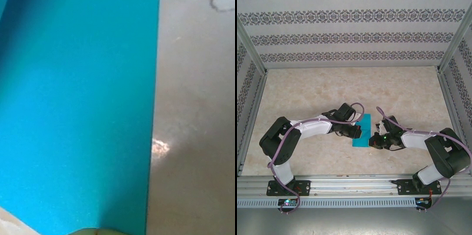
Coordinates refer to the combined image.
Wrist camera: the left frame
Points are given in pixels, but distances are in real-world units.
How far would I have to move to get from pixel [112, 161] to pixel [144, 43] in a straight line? 29 mm
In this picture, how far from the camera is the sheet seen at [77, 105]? 84 mm
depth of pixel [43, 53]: 85 mm
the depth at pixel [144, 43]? 67 mm
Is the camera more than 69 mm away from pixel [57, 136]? yes
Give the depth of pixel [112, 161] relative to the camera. 82 mm
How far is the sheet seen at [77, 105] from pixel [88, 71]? 10 mm
